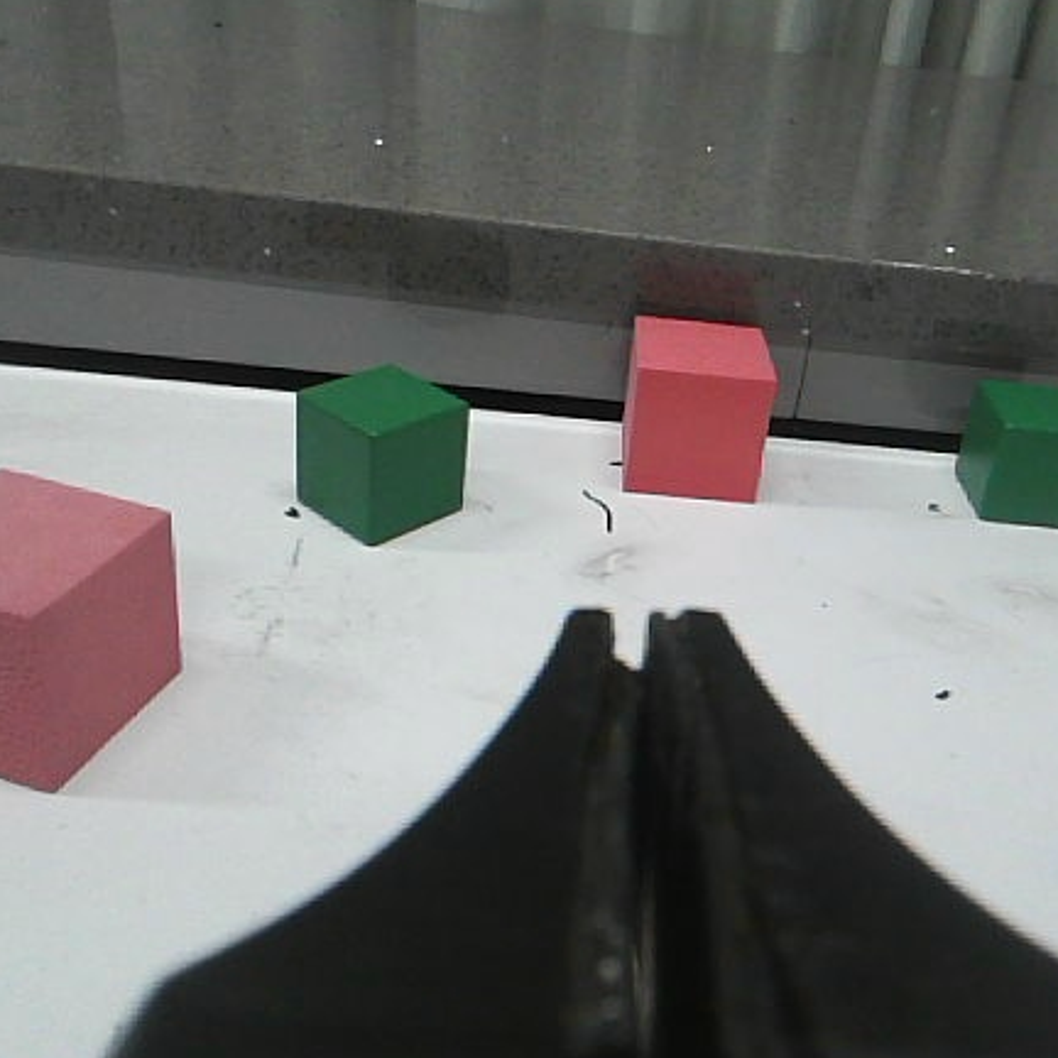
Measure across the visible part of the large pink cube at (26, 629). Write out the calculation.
Actual size ≈ 9.2 cm
Opposite edges: (26, 473), (26, 784)
Size in pixels = 784 - 473 = 311 px
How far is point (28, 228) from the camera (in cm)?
54.3
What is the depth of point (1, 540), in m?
0.338
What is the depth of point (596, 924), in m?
0.063
